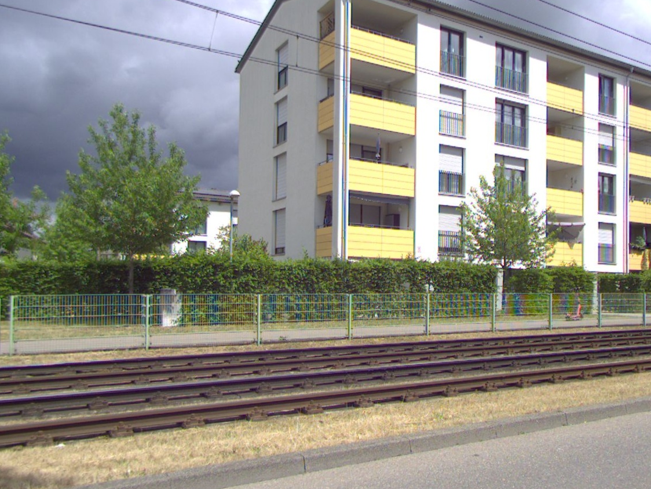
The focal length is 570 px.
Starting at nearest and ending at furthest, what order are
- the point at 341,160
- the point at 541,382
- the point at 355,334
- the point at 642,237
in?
1. the point at 541,382
2. the point at 355,334
3. the point at 341,160
4. the point at 642,237

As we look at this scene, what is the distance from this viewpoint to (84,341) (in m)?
11.8

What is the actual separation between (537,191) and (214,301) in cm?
1950

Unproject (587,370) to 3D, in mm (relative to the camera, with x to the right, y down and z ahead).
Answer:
(4495, 2079, 9690)

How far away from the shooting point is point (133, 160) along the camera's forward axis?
1708 centimetres

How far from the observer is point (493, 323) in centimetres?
1694

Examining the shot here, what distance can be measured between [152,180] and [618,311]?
19.6m

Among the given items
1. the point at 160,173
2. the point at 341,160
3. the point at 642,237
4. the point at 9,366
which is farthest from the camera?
the point at 642,237

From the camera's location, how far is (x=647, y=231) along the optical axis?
1437 inches

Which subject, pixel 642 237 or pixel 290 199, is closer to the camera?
pixel 290 199

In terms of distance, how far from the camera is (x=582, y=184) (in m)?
32.0

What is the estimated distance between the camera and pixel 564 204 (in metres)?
31.3

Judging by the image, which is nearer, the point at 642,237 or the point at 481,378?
the point at 481,378

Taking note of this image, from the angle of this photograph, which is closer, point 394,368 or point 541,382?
point 541,382

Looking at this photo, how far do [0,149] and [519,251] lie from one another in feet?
64.6

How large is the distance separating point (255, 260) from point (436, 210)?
1133 cm

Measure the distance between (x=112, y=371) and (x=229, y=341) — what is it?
422cm

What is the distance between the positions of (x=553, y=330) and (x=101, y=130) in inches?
570

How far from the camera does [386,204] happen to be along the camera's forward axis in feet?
91.3

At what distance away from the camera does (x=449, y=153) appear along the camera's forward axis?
2756cm

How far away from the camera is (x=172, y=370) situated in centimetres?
909

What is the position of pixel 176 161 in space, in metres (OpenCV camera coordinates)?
(-4.35, -2.31, 16.74)

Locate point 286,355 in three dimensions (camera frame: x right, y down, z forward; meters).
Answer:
(-0.71, 1.92, 10.21)
